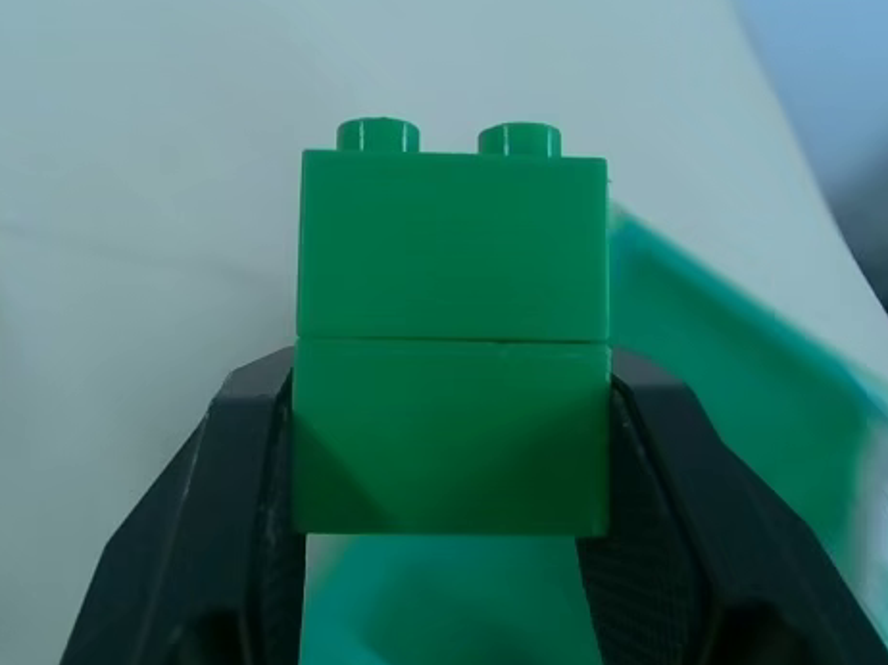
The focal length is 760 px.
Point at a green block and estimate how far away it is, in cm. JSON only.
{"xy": [419, 435], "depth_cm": 8.0}
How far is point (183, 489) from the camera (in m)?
0.067
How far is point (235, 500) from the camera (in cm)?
6.5
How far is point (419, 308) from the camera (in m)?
0.082
